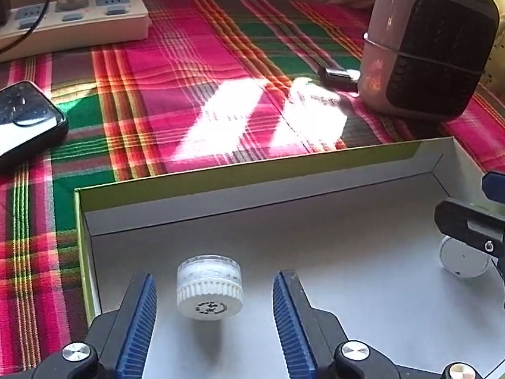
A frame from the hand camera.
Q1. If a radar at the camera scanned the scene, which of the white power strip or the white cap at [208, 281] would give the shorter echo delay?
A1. the white cap

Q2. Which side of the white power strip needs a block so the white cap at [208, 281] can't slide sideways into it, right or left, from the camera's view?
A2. right

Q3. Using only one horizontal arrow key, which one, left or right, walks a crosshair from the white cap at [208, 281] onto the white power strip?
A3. left

